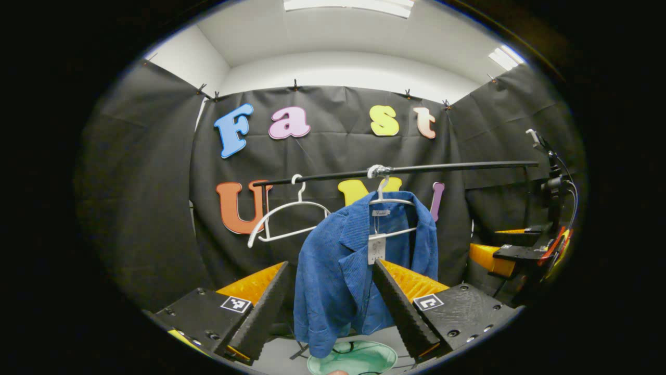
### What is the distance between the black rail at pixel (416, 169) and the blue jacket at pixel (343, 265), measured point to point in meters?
0.267 m

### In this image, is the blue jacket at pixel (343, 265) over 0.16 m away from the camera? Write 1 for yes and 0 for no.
1

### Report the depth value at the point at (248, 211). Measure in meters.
0.704 m

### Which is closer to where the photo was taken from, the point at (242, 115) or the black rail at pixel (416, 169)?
the black rail at pixel (416, 169)

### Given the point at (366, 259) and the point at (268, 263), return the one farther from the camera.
the point at (268, 263)

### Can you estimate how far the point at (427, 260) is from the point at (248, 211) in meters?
0.734 m

